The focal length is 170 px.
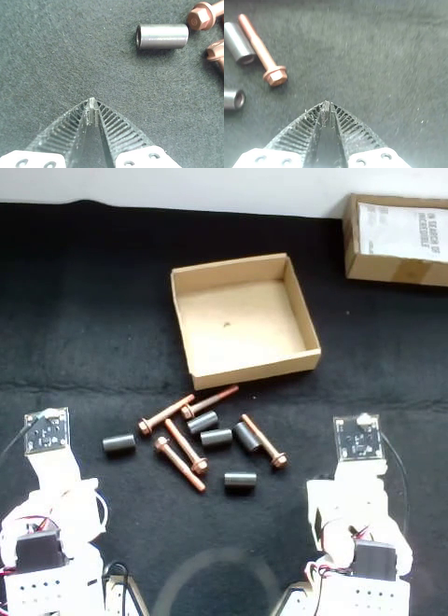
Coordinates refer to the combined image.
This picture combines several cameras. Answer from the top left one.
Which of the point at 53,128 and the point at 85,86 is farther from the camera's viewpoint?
the point at 85,86

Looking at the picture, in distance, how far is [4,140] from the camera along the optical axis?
121mm

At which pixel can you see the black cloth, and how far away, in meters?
[48,50], 0.118 meters

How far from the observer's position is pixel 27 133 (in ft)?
0.398

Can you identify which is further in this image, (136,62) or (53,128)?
(136,62)

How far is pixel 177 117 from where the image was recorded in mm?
126

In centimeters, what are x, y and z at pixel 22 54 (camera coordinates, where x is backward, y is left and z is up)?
(-11.7, 6.4, 2.1)

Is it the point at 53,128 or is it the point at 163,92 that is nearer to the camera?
the point at 53,128

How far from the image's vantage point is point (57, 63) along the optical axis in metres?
0.118

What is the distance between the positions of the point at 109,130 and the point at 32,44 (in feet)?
0.266

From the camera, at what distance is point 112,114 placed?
10.6cm

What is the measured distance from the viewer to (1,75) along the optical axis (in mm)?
117

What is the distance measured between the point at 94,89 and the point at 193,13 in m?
0.084

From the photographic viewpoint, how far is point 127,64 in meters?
0.121

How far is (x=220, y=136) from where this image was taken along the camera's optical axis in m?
0.130

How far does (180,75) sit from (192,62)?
0.013 m

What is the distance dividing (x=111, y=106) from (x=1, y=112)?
0.079 m

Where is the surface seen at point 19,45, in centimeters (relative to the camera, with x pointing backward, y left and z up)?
(-11.7, 6.6, 2.7)
